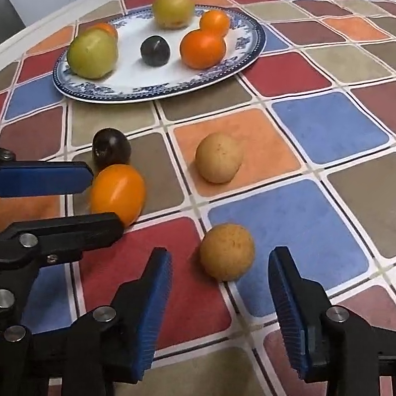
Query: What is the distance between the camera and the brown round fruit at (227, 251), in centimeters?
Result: about 13.0 cm
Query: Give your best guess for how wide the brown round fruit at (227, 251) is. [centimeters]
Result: about 2.5 cm
